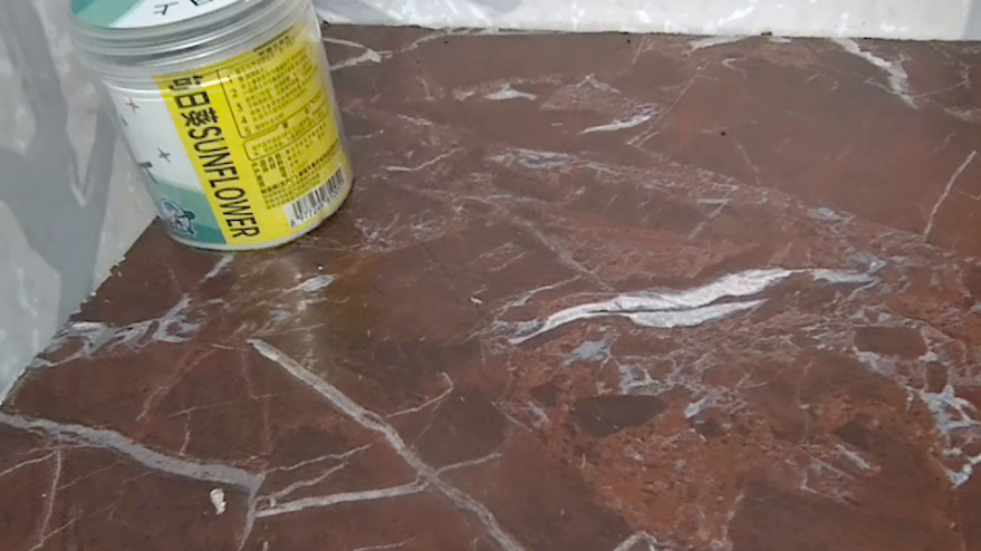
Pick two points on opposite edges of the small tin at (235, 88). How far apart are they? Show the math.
True size ≈ 7.5 cm
Edges: (118, 120), (326, 64)
Size in pixels = √((326 - 118)² + (120 - 64)²) = 215 px
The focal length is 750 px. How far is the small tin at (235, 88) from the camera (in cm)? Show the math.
Distance = focal length × true size / size in pixels = 750 × 7.5 / 215 = 26.2 cm
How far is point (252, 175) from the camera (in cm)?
27.5
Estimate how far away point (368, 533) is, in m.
0.209
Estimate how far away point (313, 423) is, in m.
0.237
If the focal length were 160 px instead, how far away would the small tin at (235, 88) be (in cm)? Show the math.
Distance = focal length × true size / size in pixels = 160 × 7.5 / 215 = 5.6 cm
